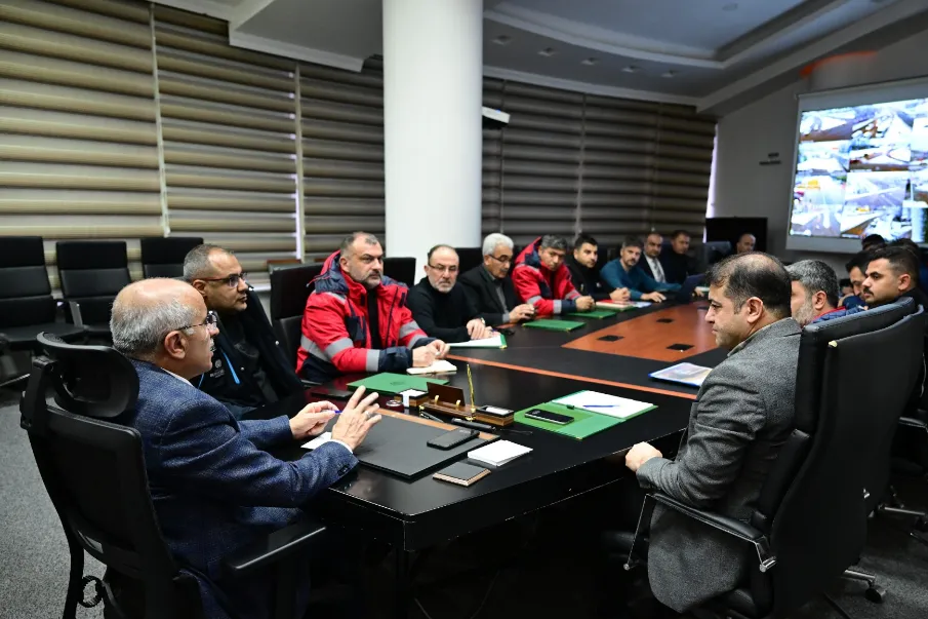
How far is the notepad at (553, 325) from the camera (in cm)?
412.1
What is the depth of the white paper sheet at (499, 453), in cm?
184.4
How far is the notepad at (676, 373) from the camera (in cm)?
282.2
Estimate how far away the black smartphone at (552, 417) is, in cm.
218.4
